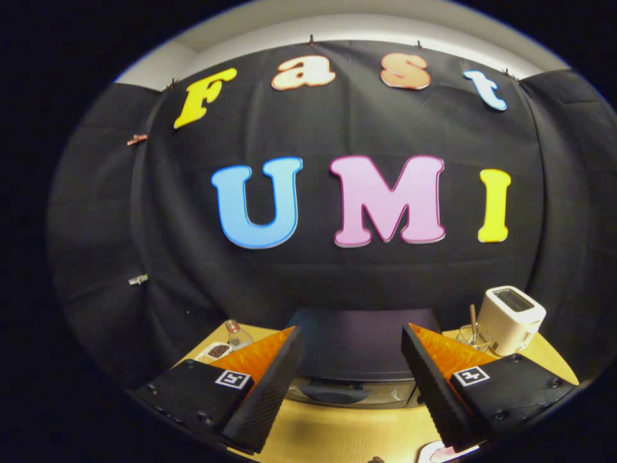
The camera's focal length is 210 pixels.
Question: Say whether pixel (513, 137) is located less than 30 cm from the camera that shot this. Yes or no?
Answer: No

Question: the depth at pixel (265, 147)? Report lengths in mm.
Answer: 633 mm

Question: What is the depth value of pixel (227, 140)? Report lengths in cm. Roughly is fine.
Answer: 65 cm

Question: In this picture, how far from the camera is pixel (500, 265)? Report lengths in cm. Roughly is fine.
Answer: 53 cm

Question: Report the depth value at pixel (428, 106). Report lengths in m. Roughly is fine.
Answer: 0.51 m

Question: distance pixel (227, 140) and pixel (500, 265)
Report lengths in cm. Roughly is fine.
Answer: 118 cm

